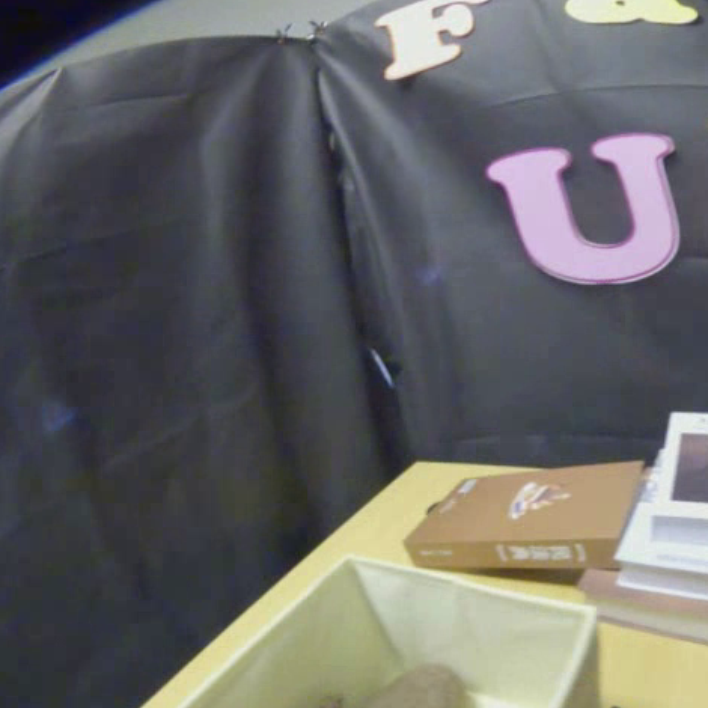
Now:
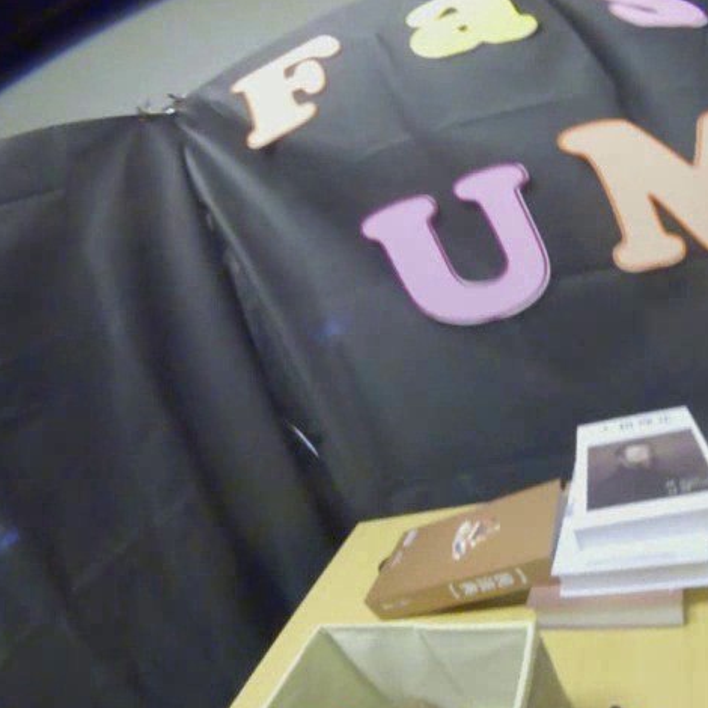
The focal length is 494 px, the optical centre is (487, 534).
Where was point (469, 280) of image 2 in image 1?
[589, 240]
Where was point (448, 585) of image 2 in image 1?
[497, 545]
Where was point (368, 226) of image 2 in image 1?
[494, 169]
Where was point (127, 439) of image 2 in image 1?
[195, 332]
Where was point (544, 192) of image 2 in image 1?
[687, 167]
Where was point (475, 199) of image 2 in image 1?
[612, 161]
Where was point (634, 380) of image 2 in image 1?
out of view
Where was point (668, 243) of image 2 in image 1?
out of view
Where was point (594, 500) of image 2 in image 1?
[679, 490]
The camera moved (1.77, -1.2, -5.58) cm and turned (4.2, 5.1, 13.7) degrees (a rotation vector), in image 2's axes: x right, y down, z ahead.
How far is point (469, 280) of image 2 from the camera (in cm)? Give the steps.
Match in image 1: (589, 240)
Lens distortion: too large to triangulate
Estimated depth: about 76.4 cm
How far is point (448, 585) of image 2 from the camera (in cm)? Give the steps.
Match in image 1: (497, 545)
Lens distortion: too large to triangulate
Estimated depth: about 57.6 cm
